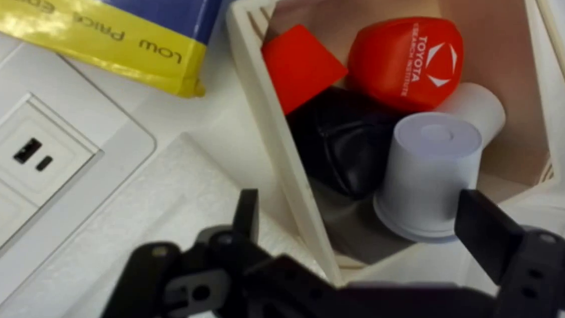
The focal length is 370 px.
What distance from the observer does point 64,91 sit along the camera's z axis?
0.181m

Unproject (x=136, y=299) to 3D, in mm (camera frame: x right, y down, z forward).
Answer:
(-35, 34, 89)

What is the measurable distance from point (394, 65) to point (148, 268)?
14.3 cm

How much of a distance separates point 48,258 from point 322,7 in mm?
200

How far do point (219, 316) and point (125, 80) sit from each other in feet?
0.428

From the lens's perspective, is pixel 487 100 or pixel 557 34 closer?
pixel 487 100

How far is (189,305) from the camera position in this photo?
114mm

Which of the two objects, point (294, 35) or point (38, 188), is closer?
point (294, 35)

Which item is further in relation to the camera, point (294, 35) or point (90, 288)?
point (90, 288)

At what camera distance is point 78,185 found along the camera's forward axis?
0.191m

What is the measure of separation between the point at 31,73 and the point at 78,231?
8.2 centimetres

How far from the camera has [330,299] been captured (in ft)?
0.268

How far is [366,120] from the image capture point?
7.16 inches

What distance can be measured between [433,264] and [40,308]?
24.3cm

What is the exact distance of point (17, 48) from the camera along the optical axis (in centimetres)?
17.3

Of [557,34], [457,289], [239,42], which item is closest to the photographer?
[457,289]

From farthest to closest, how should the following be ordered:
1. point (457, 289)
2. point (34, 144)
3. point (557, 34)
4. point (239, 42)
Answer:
point (557, 34) → point (34, 144) → point (239, 42) → point (457, 289)

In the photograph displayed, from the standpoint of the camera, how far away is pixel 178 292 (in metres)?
0.108

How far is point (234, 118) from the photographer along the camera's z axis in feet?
0.674

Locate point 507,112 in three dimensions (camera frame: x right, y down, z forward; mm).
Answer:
(125, -26, 204)

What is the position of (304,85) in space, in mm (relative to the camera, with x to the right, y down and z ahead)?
(10, -33, 167)

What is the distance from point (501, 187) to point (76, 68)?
230mm

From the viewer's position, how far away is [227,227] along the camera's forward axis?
0.121 m
